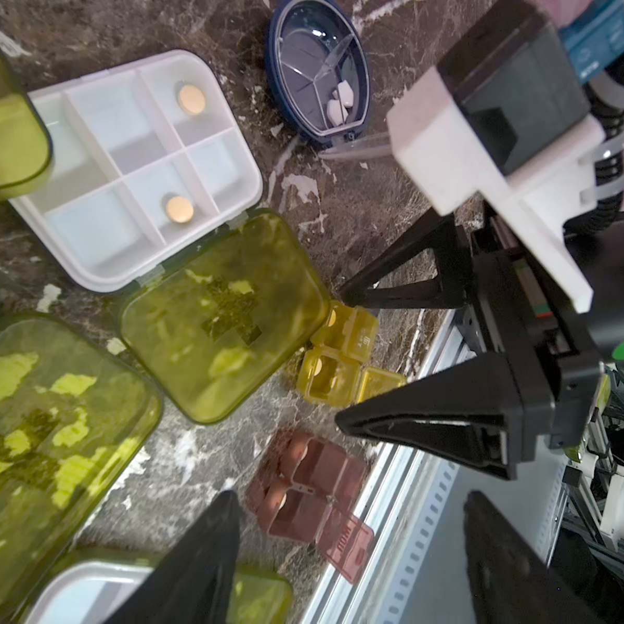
<question>The brown pillbox at <312, 492> - right of the hand or not?</question>
<answer>No.</answer>
<question>In the wrist camera image, what side-to-side and up-down translation aligns the tool tip with the round dark pillbox at <320, 70> in inches?</question>
<answer>left: 0.7, up: 4.5</answer>
<question>Teleop check — nudging the hand 2 in forward, would it still be short of the brown pillbox at <312, 492>?</question>
<answer>Yes.</answer>
<question>how far do the fingers have to go forward to get to the round dark pillbox at <320, 70>
(Unit: inches) Just the number.</question>
<answer>7.5</answer>
